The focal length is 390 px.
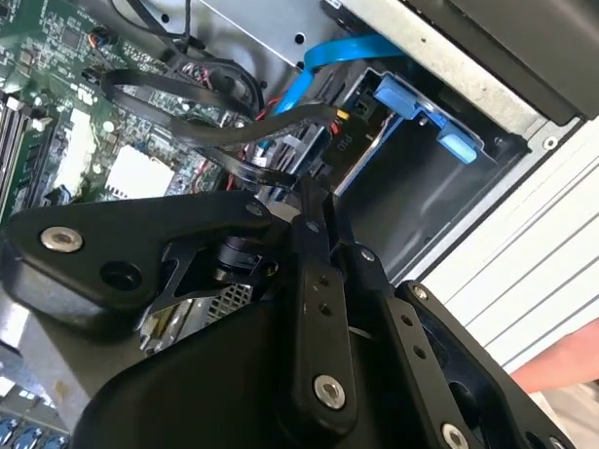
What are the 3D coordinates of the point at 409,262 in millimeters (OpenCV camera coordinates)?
(52, 18, 182)

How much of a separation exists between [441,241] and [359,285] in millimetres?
73

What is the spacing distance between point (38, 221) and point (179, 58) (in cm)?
23.4

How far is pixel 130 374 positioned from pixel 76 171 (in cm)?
31.4

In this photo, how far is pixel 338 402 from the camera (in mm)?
65

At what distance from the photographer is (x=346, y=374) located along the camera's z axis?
0.234 ft

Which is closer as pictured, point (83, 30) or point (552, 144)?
point (552, 144)

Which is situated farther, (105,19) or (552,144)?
(105,19)

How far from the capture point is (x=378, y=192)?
26.0 cm

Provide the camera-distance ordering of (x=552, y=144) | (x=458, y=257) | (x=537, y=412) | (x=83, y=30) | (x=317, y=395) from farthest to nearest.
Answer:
(x=458, y=257), (x=83, y=30), (x=552, y=144), (x=537, y=412), (x=317, y=395)

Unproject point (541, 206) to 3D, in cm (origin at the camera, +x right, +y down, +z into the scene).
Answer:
(20.9, -1.5, 32.8)

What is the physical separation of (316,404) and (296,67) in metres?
0.18

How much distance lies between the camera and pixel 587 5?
12.1cm

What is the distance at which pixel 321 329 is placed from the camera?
0.08 m

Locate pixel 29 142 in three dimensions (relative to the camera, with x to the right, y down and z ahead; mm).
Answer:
(-206, -63, 293)

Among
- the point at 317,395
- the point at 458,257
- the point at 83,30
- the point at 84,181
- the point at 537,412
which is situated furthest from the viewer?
the point at 458,257

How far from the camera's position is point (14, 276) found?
0.217ft

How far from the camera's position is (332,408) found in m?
0.06

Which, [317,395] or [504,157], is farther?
[504,157]

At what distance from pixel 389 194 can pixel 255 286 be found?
154 mm

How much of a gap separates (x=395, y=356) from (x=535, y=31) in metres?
0.11

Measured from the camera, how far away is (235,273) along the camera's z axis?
0.11m

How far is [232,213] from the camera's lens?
4.20 inches
